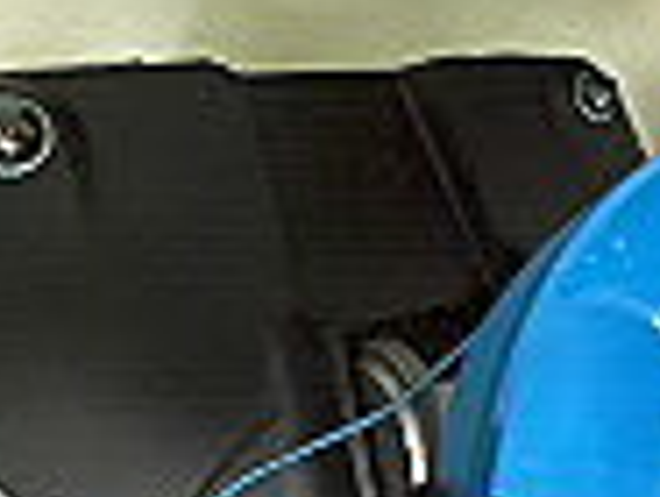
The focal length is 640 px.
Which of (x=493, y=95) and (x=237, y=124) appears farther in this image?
(x=493, y=95)

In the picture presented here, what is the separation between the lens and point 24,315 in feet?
1.351

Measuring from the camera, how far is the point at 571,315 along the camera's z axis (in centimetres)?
18.6

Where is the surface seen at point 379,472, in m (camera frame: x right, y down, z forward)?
(0.031, 0.137, 0.397)

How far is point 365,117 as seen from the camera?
59.8cm

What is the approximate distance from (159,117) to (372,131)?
7.98 inches

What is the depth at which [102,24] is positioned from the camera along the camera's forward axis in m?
0.765

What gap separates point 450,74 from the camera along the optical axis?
23.59 inches

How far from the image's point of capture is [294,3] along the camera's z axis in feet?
2.654

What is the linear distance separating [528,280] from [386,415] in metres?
0.260

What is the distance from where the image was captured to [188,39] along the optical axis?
0.772 m

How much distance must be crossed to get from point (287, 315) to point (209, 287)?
0.057 metres

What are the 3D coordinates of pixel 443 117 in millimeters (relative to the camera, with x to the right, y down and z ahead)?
(105, -122, 590)

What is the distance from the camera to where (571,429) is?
0.185 m

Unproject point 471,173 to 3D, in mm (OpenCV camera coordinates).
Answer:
(126, -66, 569)

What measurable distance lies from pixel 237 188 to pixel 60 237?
0.411ft

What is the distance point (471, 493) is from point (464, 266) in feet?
1.483

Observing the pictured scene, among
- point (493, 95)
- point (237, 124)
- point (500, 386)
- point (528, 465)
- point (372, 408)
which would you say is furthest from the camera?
point (493, 95)

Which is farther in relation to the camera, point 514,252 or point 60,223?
point 514,252

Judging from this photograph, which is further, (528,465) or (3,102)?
(3,102)

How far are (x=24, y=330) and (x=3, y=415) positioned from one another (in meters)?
0.052

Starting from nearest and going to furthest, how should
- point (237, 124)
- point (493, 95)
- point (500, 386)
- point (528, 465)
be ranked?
point (500, 386), point (528, 465), point (237, 124), point (493, 95)

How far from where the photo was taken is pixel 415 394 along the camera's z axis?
37.2cm
